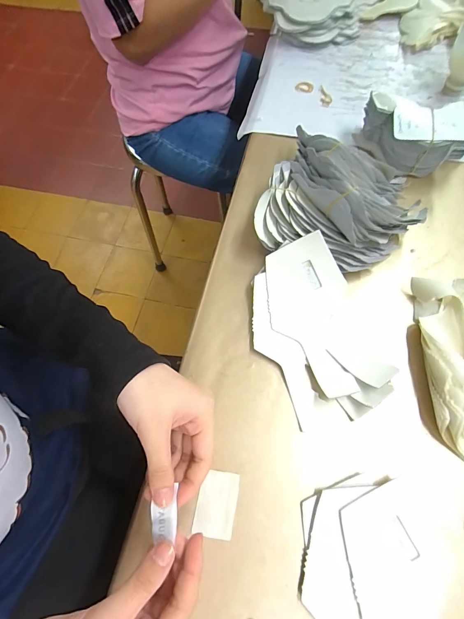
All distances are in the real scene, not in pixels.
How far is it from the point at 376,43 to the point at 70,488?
787 mm

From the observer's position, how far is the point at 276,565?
0.953ft

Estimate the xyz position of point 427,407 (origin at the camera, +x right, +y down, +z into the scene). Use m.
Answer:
(0.203, 0.102, 0.339)

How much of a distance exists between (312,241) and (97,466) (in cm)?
37.7

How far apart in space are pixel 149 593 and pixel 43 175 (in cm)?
162.9

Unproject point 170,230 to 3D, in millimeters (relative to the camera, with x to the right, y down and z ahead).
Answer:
(-237, -304, 1261)

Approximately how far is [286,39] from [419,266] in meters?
0.455

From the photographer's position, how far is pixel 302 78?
1.723 feet

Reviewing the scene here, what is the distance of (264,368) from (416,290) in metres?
0.197

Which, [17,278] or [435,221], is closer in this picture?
[17,278]

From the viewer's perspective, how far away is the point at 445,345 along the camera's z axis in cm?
33.1

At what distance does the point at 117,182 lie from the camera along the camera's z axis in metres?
1.378

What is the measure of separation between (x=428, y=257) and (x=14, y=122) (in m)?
1.820

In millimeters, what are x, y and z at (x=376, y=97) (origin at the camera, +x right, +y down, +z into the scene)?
(182, -266, 410)

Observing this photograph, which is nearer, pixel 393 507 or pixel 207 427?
pixel 207 427

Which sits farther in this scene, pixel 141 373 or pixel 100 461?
pixel 100 461

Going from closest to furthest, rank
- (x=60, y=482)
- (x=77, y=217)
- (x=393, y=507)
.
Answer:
1. (x=393, y=507)
2. (x=60, y=482)
3. (x=77, y=217)

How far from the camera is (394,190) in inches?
15.92

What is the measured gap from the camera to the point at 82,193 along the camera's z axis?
138.6cm

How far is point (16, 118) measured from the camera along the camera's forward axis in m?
1.491

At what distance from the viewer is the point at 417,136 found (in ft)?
1.299

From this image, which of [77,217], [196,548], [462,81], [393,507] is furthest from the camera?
[77,217]

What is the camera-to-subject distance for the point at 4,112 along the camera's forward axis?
1509 millimetres
